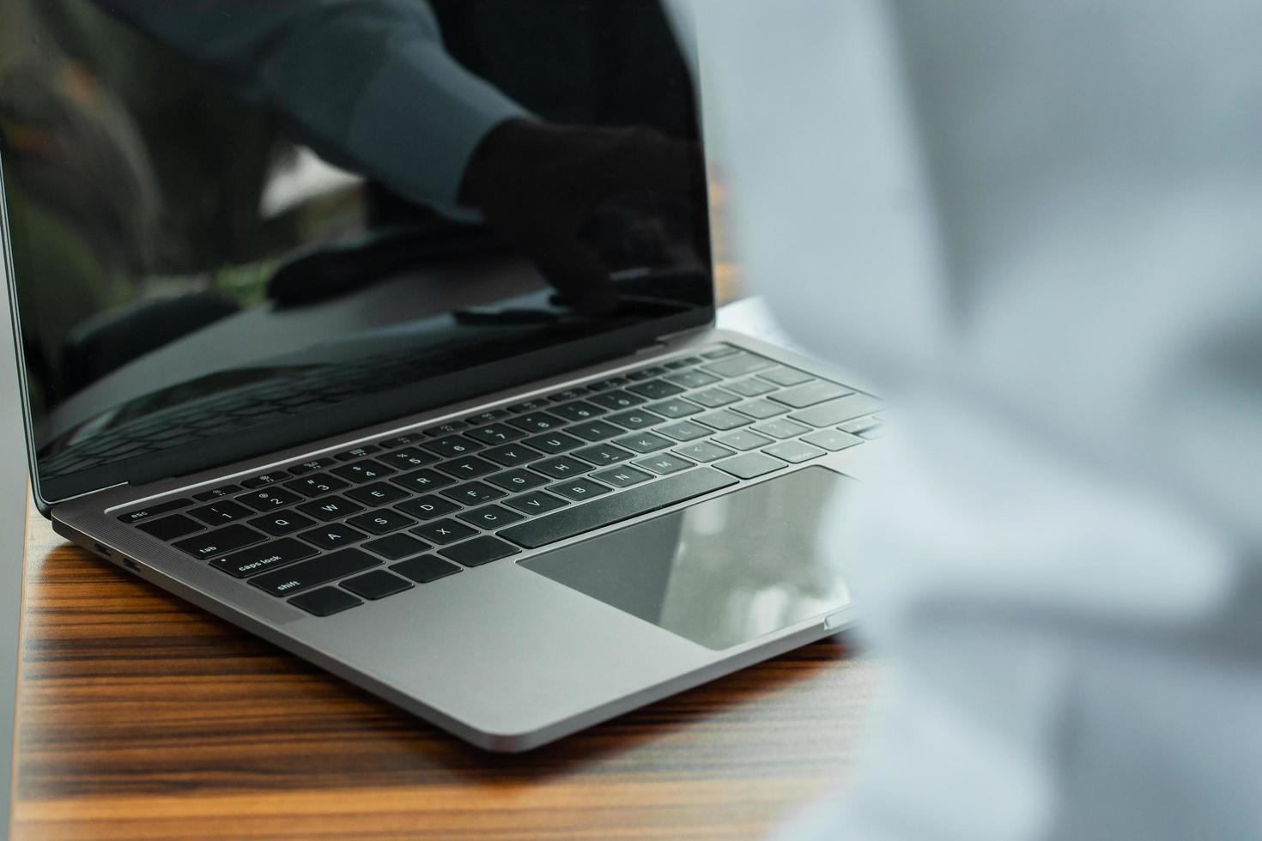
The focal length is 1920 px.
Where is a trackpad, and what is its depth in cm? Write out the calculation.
Pixel: (719, 563)
Edge pixels: (523, 565), (826, 545)
Size in pixels = √((826 − 523)² + (565 − 545)²) = 304 px
Real size ≈ 9.0 cm
Distance from the camera = focal length × real size / size in pixels = 1920 × 9.0 / 304 = 56.8 cm
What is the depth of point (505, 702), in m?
0.500
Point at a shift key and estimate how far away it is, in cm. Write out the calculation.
Pixel: (314, 572)
Edge pixels: (257, 586), (380, 559)
Size in pixels = √((380 − 257)² + (586 − 559)²) = 126 px
Real size ≈ 3.8 cm
Distance from the camera = focal length × real size / size in pixels = 1920 × 3.8 / 126 = 57.9 cm
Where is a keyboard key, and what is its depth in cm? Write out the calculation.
Pixel: (616, 507)
Edge pixels: (500, 535), (767, 456)
Size in pixels = √((767 − 500)² + (535 − 456)²) = 278 px
Real size ≈ 8.9 cm
Distance from the camera = focal length × real size / size in pixels = 1920 × 8.9 / 278 = 61.5 cm
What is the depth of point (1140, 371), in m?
0.374
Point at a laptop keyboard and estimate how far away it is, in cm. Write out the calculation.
Pixel: (510, 478)
Edge pixels: (125, 523), (870, 396)
Size in pixels = √((870 − 125)² + (523 − 396)²) = 756 px
Real size ≈ 25.1 cm
Distance from the camera = focal length × real size / size in pixels = 1920 × 25.1 / 756 = 63.7 cm
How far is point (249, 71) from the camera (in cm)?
65.3
